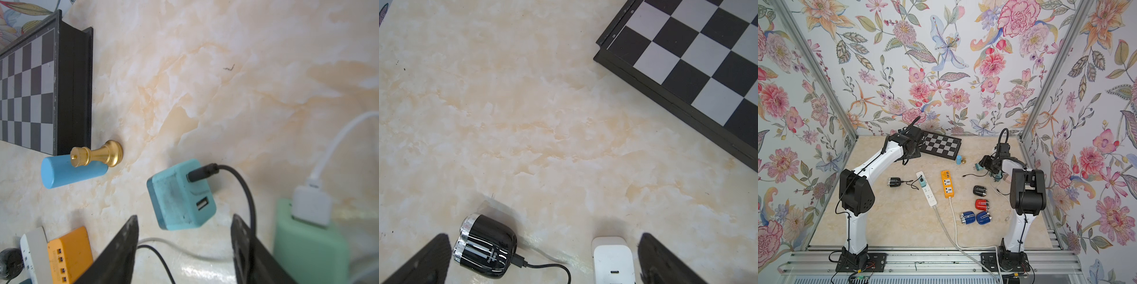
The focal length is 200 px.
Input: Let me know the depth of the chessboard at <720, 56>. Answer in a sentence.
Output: The photo places the chessboard at <720, 56> at a depth of 20.8 cm.
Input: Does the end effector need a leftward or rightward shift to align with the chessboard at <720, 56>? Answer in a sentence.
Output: From the hand's current position, the chessboard at <720, 56> is to the right.
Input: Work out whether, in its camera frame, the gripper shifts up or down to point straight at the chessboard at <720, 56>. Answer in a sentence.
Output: Pointing the TCP at the chessboard at <720, 56> means moving it in the image up.
